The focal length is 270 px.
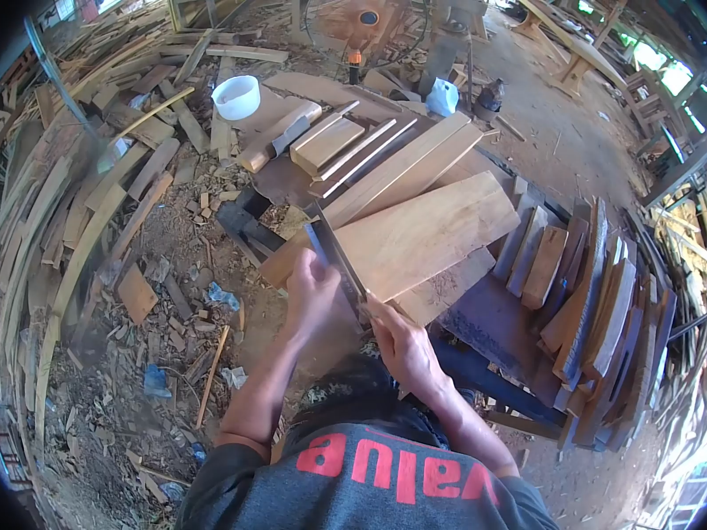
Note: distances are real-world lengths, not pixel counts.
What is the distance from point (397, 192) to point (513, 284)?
273 millimetres

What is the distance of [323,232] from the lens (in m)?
0.430

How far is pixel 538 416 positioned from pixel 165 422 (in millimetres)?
1484

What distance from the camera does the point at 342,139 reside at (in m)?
0.510

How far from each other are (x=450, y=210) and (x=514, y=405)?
15.54 inches

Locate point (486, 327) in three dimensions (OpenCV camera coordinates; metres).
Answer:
(0.236, 0.112, 0.436)

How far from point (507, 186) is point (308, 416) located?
672 millimetres

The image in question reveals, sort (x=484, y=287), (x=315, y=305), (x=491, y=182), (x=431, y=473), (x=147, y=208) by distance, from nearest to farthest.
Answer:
1. (x=431, y=473)
2. (x=315, y=305)
3. (x=484, y=287)
4. (x=491, y=182)
5. (x=147, y=208)

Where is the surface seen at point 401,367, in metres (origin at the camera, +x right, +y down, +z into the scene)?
(0.059, 0.128, 0.318)

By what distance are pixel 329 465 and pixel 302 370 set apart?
34.00 inches

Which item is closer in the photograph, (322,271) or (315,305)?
(315,305)

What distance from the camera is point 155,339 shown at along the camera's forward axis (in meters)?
1.024

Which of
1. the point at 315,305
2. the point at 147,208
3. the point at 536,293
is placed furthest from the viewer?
the point at 147,208

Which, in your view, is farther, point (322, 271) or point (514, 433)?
point (514, 433)

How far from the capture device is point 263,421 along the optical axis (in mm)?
324

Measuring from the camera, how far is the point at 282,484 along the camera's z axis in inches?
6.83

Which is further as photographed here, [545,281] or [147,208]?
[147,208]

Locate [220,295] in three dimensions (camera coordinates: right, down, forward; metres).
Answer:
(-0.601, 0.136, 1.119)

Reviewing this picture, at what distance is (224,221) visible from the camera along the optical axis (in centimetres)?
49.9

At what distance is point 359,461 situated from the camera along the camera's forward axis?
0.217m

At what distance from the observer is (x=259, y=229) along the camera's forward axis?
0.492 meters

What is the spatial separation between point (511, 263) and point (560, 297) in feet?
0.401

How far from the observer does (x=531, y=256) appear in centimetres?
45.4
